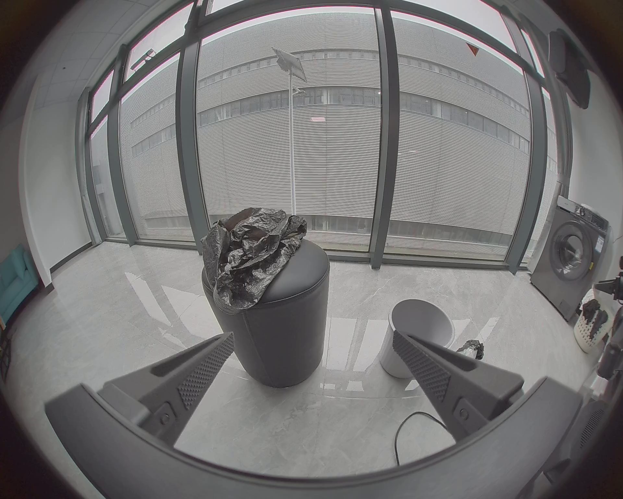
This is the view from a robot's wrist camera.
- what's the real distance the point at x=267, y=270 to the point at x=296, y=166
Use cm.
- About 95.3 cm
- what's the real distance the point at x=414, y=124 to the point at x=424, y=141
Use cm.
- About 12.9 cm
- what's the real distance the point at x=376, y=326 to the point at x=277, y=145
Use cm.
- About 123.3 cm
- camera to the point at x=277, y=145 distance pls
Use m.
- About 1.021 m
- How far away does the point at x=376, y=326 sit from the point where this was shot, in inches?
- About 28.7 in
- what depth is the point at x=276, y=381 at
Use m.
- About 0.452 m
